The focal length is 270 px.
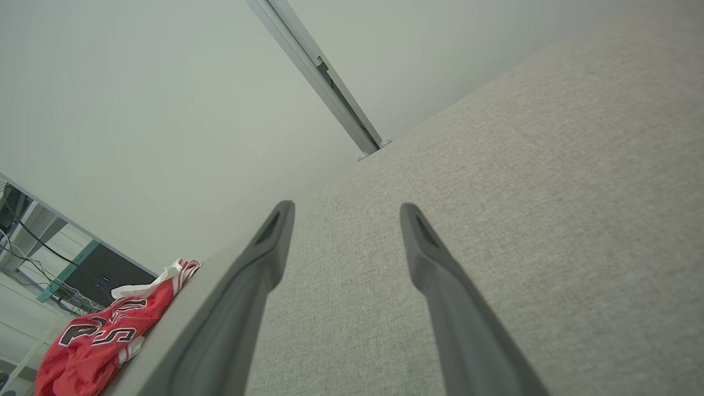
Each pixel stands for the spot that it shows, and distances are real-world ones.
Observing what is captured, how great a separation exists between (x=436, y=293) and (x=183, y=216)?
39.07 inches

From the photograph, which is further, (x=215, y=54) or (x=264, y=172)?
(x=264, y=172)

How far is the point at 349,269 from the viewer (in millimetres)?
249

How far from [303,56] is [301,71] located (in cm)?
3.1

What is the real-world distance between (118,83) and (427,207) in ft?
2.667

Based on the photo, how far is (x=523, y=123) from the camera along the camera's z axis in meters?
0.252

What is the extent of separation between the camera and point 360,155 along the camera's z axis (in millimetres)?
732

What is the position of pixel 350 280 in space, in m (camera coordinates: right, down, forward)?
(0.000, 0.077, 0.239)

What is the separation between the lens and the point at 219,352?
0.187 ft

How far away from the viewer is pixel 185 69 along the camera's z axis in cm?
62.2

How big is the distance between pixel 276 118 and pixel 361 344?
0.608m

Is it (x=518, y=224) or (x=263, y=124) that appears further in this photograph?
(x=263, y=124)

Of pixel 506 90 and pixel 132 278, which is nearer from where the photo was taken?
pixel 506 90

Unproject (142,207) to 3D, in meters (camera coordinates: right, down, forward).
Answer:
(-0.682, 0.042, 0.864)

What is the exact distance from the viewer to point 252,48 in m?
0.593

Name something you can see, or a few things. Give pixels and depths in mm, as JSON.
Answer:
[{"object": "garment", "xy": [98, 336], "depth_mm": 393}]

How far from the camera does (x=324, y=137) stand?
27.81 inches

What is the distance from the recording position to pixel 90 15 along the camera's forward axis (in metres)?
0.565
